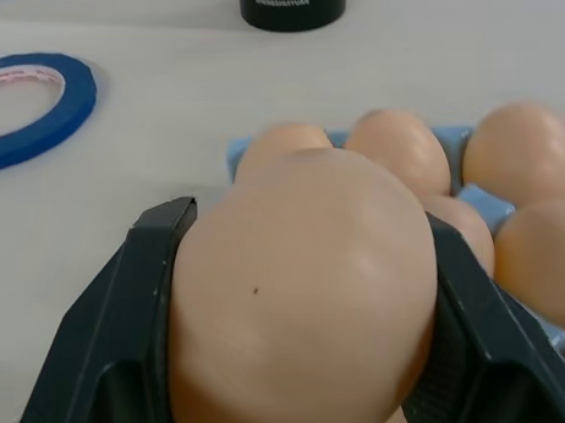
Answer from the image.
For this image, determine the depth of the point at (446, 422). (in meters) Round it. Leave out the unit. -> 0.07
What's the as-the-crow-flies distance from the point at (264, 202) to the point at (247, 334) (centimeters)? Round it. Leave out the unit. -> 2
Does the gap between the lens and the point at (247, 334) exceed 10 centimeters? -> no
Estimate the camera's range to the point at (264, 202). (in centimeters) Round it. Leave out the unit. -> 7
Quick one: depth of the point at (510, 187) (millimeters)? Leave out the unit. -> 165
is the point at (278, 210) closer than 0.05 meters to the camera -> no
